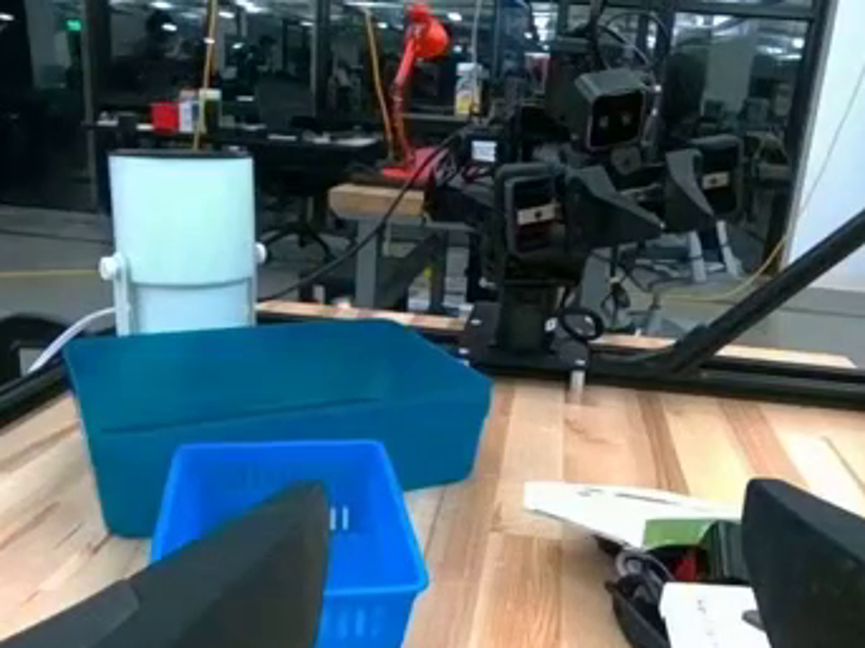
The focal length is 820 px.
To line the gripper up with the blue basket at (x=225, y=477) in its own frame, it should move 14.6 cm left and 15.2 cm down.
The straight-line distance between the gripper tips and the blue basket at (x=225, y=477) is 37.3 cm.
